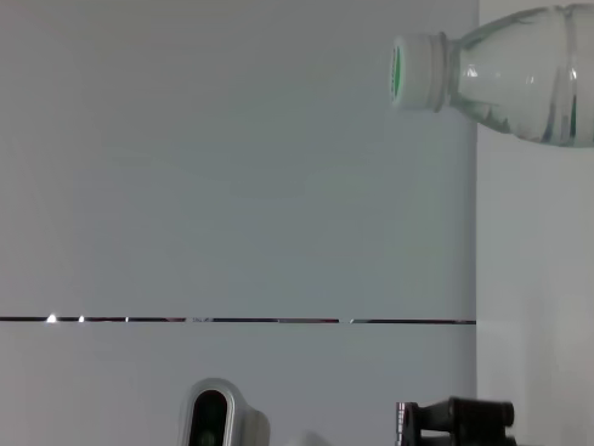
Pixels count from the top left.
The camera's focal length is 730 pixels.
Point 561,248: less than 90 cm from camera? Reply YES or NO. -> YES.
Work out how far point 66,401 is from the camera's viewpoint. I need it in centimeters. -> 76.5 cm.
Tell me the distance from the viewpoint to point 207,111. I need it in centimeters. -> 78.4 cm.
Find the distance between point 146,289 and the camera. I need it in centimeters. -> 77.8 cm.
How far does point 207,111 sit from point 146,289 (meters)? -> 0.199 m.
